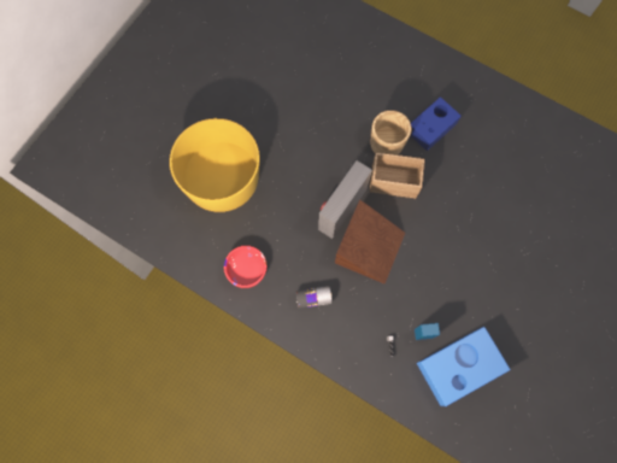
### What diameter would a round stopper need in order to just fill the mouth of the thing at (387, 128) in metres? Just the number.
0.053

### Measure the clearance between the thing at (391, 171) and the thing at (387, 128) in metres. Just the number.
0.012

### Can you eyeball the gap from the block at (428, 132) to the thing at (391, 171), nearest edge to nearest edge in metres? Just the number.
0.038

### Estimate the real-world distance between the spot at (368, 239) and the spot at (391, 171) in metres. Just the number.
0.134

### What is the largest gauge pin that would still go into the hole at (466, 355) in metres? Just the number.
0.033

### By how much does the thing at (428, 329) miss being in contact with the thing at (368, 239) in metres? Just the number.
0.079

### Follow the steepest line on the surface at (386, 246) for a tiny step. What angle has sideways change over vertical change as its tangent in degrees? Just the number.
53

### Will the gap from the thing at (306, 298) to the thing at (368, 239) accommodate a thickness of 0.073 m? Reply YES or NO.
NO.

